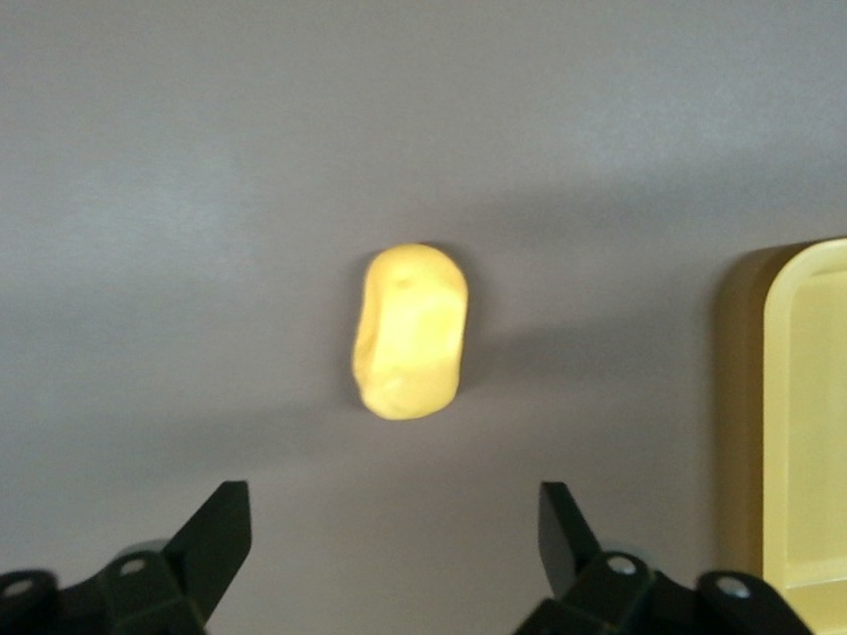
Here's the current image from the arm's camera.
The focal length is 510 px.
teleop here, will the potato near (408, 332) fit between the pads at 1 in open? Reply YES or NO.
Answer: NO
Which has the larger distance to the camera, the potato near (408, 332) or the tray near (810, 438)?
Answer: the tray
What length does the potato near (408, 332) have?
Answer: around 3.8 in
